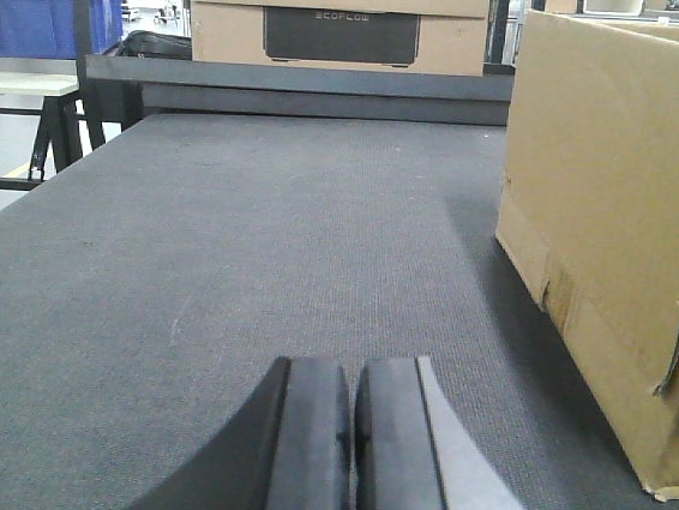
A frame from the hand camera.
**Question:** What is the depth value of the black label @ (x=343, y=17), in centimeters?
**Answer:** Its depth is about 89.4 centimeters.

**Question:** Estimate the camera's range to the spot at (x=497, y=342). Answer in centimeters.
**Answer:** Roughly 39.2 centimeters from the viewpoint.

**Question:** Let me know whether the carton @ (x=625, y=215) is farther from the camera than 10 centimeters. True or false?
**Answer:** True

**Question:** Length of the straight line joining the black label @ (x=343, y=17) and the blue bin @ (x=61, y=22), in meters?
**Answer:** My estimate is 0.756 meters.

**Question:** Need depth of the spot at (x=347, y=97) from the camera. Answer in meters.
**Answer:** I'd estimate 0.934 meters.

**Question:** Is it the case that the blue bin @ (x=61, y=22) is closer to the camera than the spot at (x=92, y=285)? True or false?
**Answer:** False

